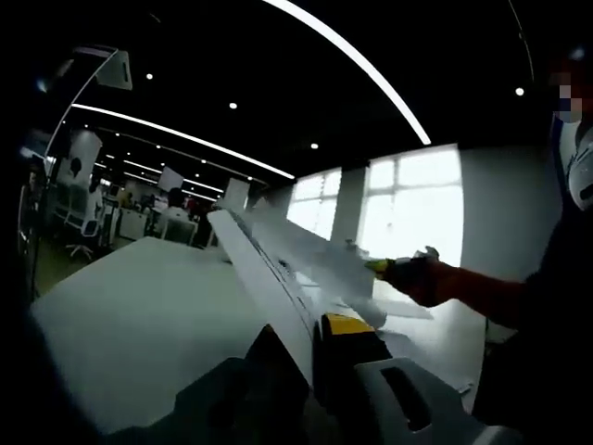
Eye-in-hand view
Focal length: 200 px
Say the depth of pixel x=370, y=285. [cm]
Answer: 36.3 centimeters.
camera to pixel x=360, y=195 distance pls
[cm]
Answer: 336.3 centimeters.
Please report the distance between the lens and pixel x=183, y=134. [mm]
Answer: 3039 millimeters.
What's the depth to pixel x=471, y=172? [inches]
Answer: 76.0 inches.
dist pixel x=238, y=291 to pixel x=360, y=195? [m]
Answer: 3.202 meters.
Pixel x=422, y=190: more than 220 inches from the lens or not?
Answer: No.
